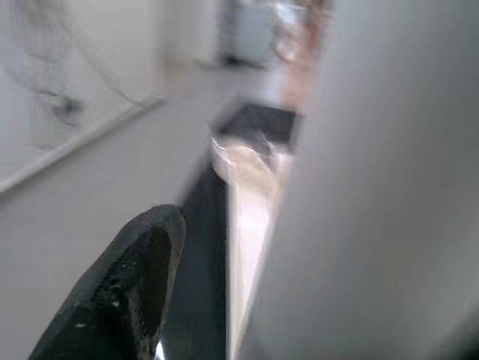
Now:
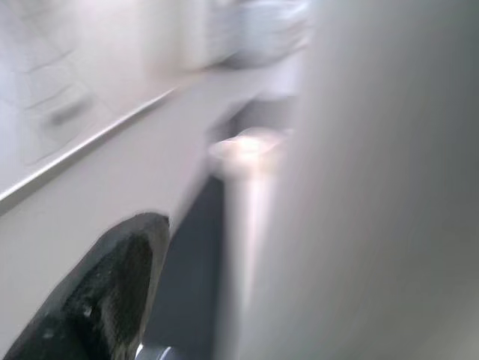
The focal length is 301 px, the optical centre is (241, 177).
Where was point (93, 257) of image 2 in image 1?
on the gripper
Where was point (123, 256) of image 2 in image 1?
on the gripper
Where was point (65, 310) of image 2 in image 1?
on the gripper
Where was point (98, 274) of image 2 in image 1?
on the gripper
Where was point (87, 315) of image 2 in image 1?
on the gripper
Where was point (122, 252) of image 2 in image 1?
on the gripper
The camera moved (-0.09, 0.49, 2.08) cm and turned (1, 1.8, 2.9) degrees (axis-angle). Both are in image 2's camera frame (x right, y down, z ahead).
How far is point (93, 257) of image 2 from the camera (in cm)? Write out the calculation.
In image 1: it moves with the camera, so can't triangulate
Estimated depth: about 6.9 cm
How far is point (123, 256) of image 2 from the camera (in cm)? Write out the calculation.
In image 1: it moves with the camera, so can't triangulate
Estimated depth: about 7.1 cm
